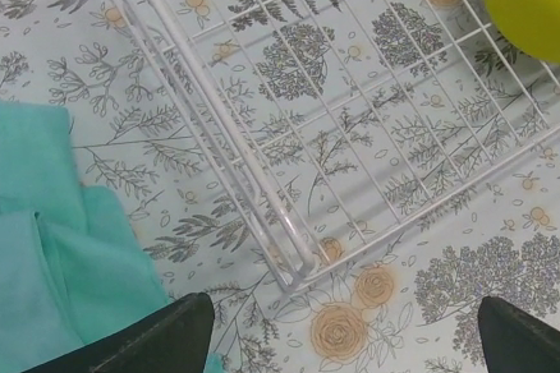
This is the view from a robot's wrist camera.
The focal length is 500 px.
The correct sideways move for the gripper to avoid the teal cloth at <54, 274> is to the right.
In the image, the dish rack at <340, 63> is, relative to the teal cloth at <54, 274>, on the right.
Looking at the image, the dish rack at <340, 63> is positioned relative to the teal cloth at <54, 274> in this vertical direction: up.
